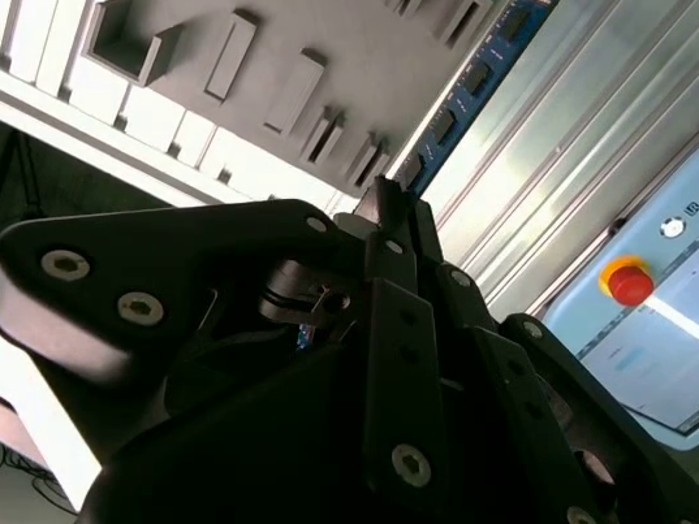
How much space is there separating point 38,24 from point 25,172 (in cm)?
98.9

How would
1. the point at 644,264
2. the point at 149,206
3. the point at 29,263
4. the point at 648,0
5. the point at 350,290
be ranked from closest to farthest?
the point at 29,263 → the point at 350,290 → the point at 648,0 → the point at 644,264 → the point at 149,206

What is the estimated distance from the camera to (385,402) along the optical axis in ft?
0.25

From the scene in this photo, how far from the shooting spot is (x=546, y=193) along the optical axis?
1.257 feet

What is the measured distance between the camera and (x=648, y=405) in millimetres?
457

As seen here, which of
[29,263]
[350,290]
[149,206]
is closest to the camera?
[29,263]

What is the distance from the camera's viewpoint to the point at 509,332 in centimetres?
12.6

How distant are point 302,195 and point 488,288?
17.3cm

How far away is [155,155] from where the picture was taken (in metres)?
0.38

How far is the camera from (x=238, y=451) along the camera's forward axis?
0.219ft

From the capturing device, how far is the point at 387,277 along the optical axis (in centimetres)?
11.5

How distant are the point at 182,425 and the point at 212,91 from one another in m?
0.30

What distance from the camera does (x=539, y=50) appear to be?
1.077 ft

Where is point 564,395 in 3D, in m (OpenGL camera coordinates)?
(0.048, -0.030, -0.113)

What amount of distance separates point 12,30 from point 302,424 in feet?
1.23

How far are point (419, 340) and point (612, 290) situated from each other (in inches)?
13.09

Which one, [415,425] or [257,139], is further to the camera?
[257,139]

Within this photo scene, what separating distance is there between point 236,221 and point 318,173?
27.3 centimetres

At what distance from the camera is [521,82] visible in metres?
0.34

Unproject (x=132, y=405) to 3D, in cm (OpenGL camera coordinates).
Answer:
(-3.1, -2.1, -7.5)

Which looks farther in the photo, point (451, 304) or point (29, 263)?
point (451, 304)

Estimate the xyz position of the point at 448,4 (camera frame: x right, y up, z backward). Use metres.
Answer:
(0.061, 0.158, -0.310)

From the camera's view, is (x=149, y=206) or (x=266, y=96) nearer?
(x=266, y=96)
